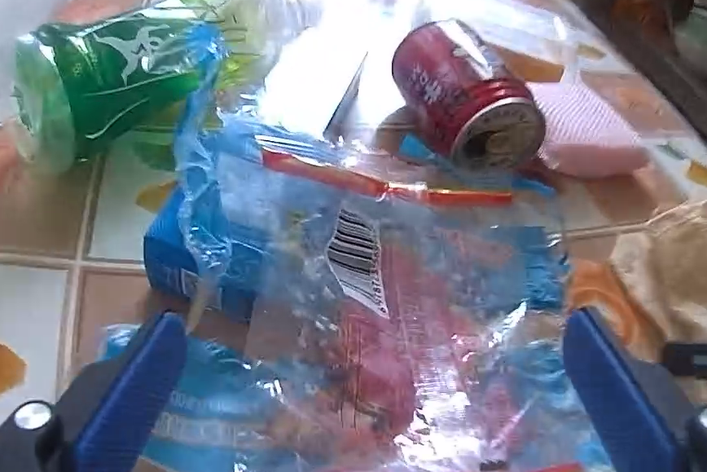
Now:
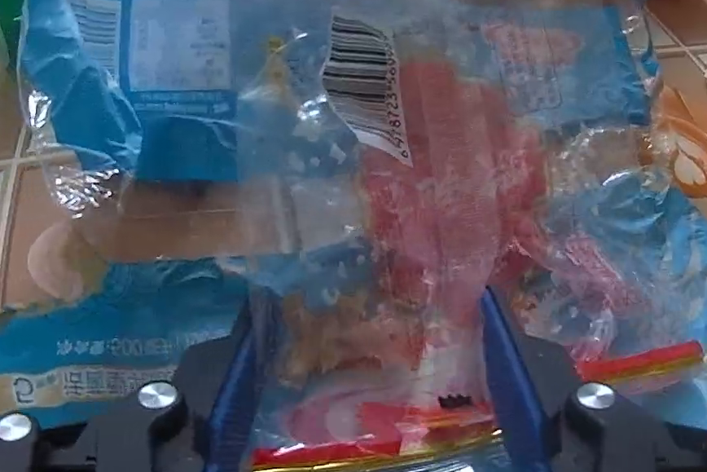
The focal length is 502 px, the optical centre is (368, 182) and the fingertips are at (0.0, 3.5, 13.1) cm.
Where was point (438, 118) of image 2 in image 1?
[405, 291]
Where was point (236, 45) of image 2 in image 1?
[282, 206]
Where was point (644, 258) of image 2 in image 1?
[549, 399]
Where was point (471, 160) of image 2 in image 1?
[424, 321]
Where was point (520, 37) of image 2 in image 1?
[468, 244]
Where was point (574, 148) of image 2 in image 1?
[498, 324]
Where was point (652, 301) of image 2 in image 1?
[550, 430]
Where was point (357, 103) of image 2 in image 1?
[351, 272]
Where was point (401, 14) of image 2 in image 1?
[387, 215]
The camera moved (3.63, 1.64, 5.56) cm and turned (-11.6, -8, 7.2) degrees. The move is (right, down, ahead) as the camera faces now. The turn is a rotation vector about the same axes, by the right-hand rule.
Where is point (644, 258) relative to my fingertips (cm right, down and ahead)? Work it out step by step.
Same point in image 1: (549, 399)
Lens distortion: too large to triangulate
Depth by eye ≈ 12.4 cm
Right of the camera ≈ 7.7 cm
Down from the camera ≈ 2.1 cm
Offset = (right, down, depth) − fingertips = (7.7, 2.1, 12.4) − (0.0, 3.5, 13.1) = (7.7, -1.4, -0.7) cm
Is that point where the fingertips would close? no
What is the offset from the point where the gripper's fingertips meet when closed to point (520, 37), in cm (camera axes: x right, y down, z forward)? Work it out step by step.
Same point in image 1: (468, 244)
Lens distortion: too large to triangulate
Depth by eye ≈ 13.8 cm
Right of the camera ≈ 4.5 cm
Down from the camera ≈ -4.3 cm
Offset = (right, down, depth) − fingertips = (4.5, -4.3, 13.8) − (0.0, 3.5, 13.1) = (4.5, -7.8, 0.7) cm
Is that point where the fingertips would close? no
